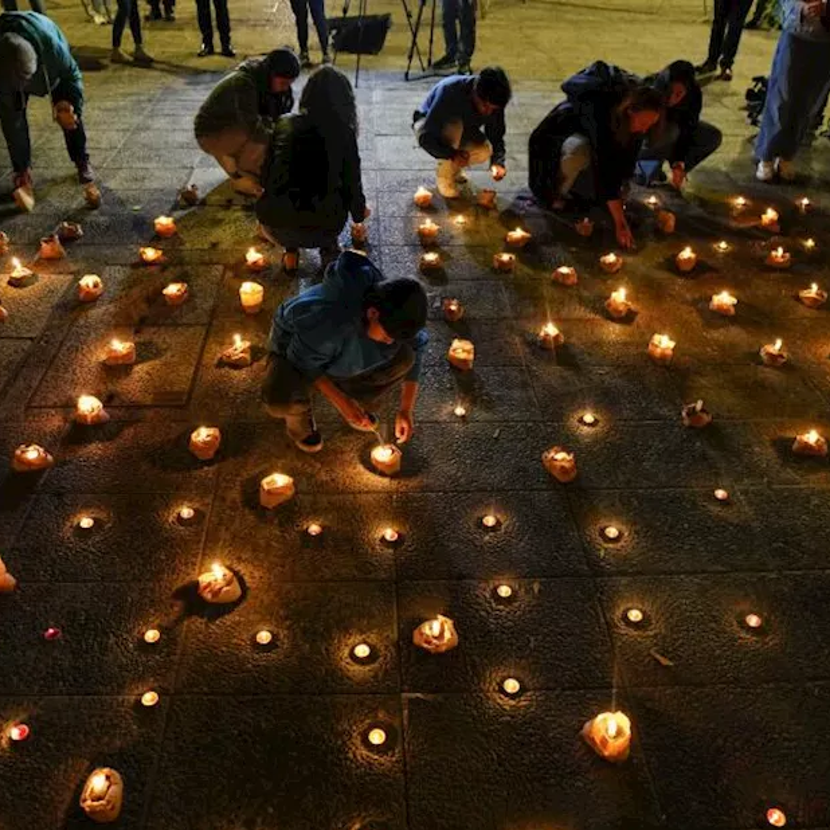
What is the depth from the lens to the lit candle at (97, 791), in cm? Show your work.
Edges: (100, 767), (100, 823)
Actual size across the line of sight ≈ 17.3 cm
Size in pixels = 823 - 767 = 56 px
Focal length ≈ 780 px
Distance from the camera = focal length × actual size / size in pixels = 780 × 17.3 / 56 = 241.0 cm
